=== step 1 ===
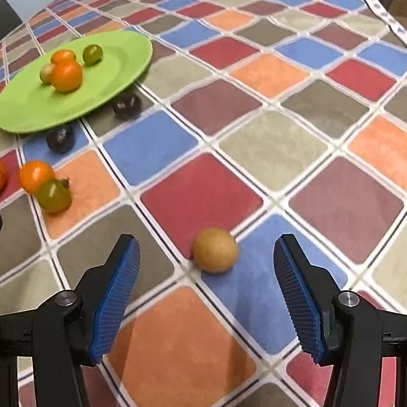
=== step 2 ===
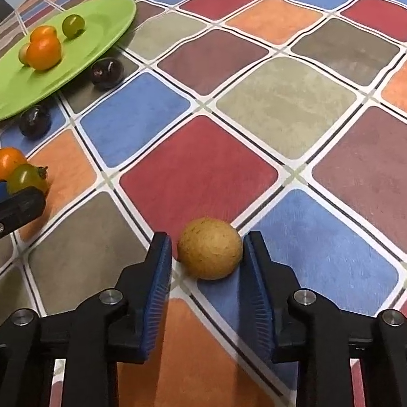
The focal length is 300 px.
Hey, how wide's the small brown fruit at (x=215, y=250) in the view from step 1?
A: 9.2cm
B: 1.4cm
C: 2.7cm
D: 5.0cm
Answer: C
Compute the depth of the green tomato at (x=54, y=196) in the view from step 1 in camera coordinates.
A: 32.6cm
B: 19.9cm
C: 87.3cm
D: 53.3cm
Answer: B
